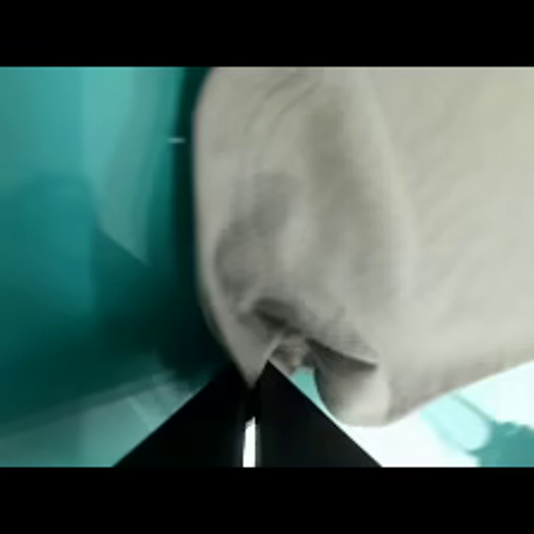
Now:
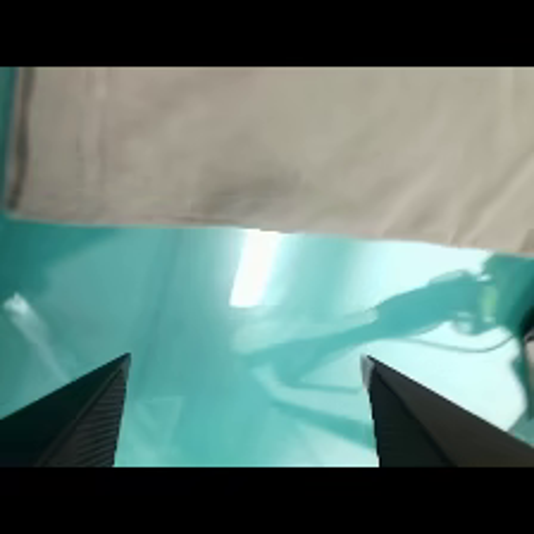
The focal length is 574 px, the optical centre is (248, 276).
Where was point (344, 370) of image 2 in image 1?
out of view
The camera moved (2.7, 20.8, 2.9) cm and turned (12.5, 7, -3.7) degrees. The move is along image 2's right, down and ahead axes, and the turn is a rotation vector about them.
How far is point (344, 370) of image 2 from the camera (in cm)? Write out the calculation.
Same point in image 1: out of view, so can't triangulate
Estimated depth ~ 30.7 cm
